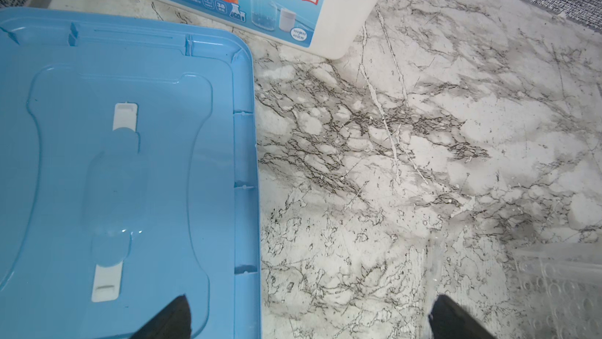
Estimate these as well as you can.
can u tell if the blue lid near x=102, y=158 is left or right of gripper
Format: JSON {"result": "left"}
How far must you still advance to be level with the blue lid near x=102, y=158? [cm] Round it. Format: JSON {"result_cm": 15}
